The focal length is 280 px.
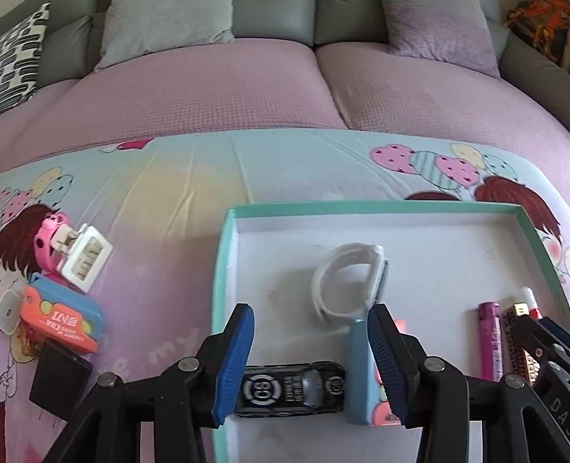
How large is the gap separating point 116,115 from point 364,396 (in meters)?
0.512

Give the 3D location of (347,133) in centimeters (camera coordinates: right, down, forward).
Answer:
(7.7, -12.5, 33.9)

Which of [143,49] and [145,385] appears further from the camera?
[143,49]

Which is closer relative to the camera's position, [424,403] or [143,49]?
[424,403]

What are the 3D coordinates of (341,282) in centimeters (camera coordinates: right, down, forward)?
(4.1, 3.8, 20.5)

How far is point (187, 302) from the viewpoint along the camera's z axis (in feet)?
0.658

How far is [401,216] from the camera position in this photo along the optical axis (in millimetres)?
228

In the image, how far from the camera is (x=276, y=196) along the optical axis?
0.852 ft

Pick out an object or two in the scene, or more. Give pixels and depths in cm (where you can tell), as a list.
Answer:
- cartoon-printed cloth (149,208): 25.5 cm
- black square block (60,376)
- white-and-pink clip (84,263): 19.9 cm
- orange-and-blue correction-tape case (63,321)
- flat blue-and-orange plastic case (362,378): 14.0 cm
- white-strapped smartwatch (347,286): 20.4 cm

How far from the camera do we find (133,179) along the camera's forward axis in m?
0.280

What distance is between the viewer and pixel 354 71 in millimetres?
522

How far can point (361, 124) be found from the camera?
416 mm

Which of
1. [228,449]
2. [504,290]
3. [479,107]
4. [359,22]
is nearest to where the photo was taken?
[228,449]

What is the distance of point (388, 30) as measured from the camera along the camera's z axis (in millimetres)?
593

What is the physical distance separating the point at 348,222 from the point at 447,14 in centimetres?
79.3

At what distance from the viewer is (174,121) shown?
0.376 meters

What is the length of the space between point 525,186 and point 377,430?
35.9 cm
